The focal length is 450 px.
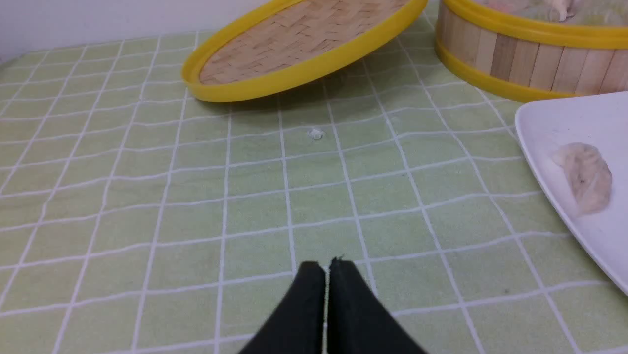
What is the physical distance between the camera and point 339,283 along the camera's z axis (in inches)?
3.90

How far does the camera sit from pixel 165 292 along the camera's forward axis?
0.926 feet

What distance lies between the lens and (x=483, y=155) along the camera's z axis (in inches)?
13.84

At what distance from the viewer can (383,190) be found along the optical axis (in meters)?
0.332

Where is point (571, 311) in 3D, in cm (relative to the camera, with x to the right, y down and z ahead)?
(14.3, 7.5, 24.7)

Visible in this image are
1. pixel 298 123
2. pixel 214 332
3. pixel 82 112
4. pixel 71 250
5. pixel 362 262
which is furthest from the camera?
pixel 82 112

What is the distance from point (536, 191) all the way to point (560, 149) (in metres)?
0.038

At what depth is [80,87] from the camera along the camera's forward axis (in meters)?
0.496

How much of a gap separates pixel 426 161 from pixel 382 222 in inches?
2.90

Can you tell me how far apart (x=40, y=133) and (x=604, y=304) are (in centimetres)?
47.8

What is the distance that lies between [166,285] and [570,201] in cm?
27.2

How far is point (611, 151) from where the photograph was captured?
334 mm

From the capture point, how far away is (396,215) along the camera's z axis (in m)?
0.313

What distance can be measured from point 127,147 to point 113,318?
178 millimetres

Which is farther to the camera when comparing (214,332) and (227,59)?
(227,59)

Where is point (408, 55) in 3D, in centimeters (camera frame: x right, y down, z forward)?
(10.1, -13.1, 48.3)

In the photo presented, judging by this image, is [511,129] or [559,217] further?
[511,129]

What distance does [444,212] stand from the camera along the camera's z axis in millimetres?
311

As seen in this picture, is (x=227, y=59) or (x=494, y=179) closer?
(x=494, y=179)

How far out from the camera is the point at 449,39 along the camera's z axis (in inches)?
17.48

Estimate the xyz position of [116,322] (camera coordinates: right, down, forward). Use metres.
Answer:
(-0.119, 0.087, 0.269)

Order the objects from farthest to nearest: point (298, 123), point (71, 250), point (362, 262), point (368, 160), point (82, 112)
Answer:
point (82, 112), point (298, 123), point (368, 160), point (71, 250), point (362, 262)

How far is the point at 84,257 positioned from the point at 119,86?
0.242 metres
